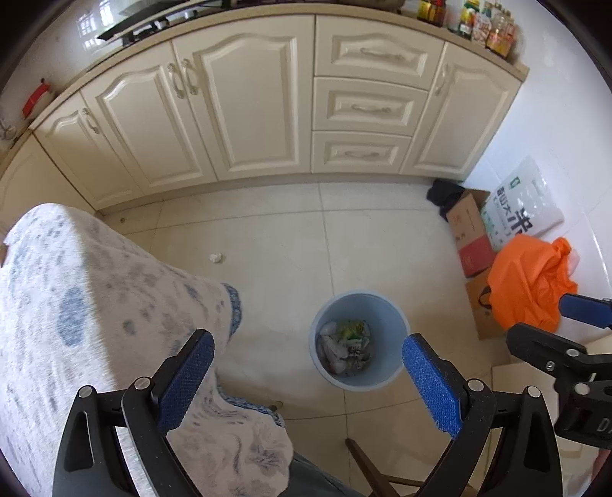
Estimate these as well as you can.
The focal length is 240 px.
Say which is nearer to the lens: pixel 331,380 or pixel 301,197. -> Pixel 331,380.
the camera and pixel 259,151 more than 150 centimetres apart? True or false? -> False.
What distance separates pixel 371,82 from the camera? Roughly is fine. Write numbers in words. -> Fifty-five centimetres.
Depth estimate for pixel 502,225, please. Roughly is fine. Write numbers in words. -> Sixty-three centimetres.
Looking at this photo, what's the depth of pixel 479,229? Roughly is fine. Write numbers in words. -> Seventy-three centimetres.
